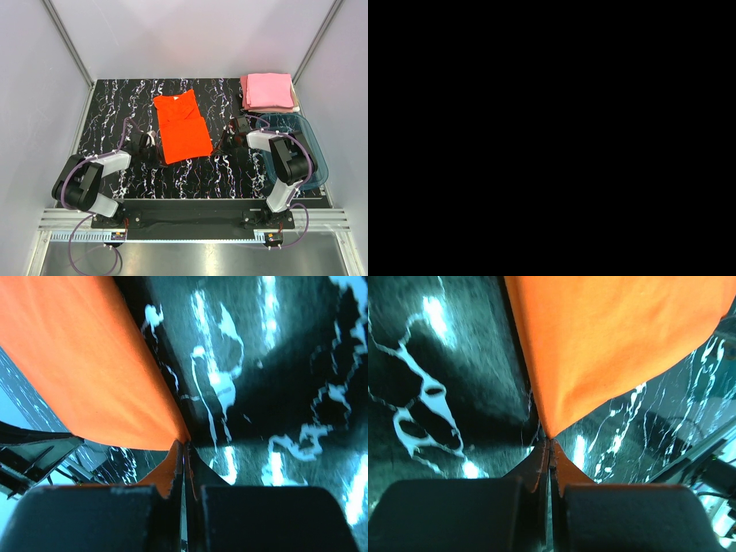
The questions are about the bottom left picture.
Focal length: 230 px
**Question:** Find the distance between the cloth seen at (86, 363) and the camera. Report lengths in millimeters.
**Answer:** 153 mm

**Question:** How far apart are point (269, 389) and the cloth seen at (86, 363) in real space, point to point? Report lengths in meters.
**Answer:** 0.122 m

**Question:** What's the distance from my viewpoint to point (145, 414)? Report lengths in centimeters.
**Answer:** 14.8 cm

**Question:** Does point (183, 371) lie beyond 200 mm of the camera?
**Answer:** no

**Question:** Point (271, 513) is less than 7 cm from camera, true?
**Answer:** yes

